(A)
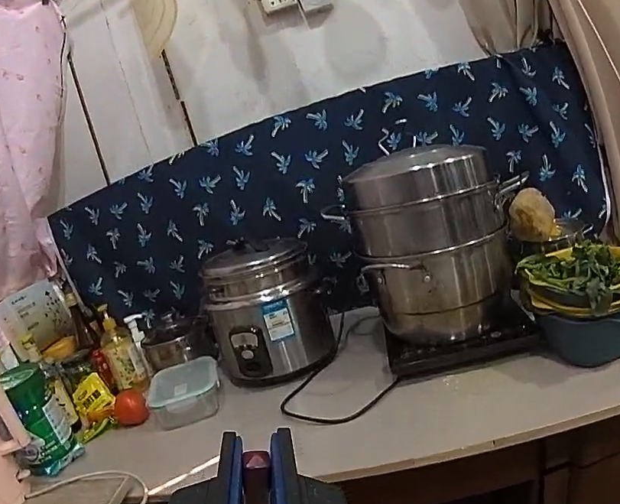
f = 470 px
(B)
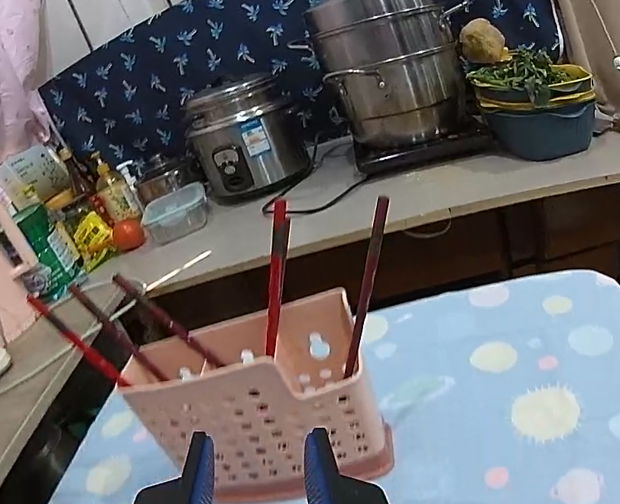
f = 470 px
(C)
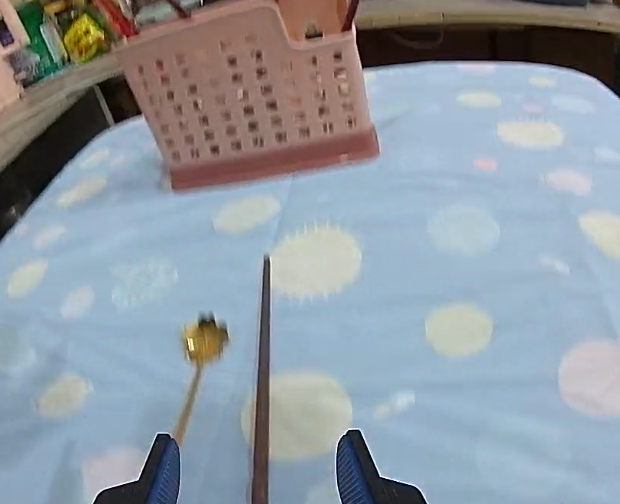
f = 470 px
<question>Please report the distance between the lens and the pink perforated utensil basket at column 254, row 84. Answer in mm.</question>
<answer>345 mm.</answer>
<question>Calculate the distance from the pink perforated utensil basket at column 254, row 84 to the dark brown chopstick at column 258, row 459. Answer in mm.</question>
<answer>267 mm.</answer>
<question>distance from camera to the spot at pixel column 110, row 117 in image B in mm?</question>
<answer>1275 mm.</answer>
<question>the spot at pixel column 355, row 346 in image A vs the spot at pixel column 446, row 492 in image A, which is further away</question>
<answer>The spot at pixel column 355, row 346 in image A.</answer>
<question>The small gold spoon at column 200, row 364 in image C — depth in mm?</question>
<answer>249 mm.</answer>
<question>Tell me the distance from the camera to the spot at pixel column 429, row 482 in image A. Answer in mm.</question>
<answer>698 mm.</answer>
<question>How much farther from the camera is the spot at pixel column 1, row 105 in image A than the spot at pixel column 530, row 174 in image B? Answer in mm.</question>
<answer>264 mm.</answer>
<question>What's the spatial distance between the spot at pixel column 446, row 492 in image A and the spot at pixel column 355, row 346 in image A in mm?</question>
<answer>386 mm.</answer>
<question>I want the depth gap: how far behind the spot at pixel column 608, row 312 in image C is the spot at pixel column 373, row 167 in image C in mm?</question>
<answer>150 mm.</answer>
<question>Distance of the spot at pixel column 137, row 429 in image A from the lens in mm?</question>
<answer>875 mm.</answer>
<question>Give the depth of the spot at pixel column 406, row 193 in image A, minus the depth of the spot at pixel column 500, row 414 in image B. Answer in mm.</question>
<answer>380 mm.</answer>
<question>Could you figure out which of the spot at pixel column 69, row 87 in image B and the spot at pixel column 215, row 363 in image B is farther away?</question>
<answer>The spot at pixel column 69, row 87 in image B.</answer>
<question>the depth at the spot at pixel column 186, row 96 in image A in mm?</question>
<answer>1207 mm.</answer>
